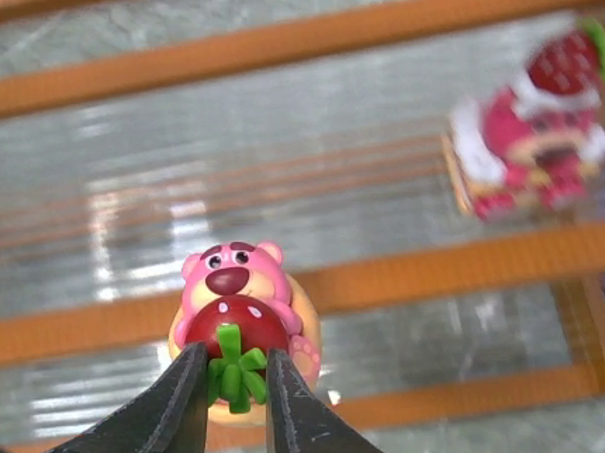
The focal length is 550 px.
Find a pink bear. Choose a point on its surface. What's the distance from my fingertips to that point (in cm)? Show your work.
Where the fingertips would meet: pixel (240, 360), depth ≈ 14.9 cm
Pink bear: pixel (231, 269), depth ≈ 17.8 cm
Forward = object depth - fingertip depth = 17.8 - 14.9 = 2.9 cm
Right of the fingertips ≈ -0.4 cm
Down from the fingertips ≈ -2.6 cm
Total distance = √(forward² + right² + down²) = √(2.9² + (-0.4)² + (-2.6)²) = 3.9 cm
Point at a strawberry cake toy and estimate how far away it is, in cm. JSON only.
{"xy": [525, 149], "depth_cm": 19.0}
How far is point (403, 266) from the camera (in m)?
0.220
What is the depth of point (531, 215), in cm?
23.9
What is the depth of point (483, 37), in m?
0.254
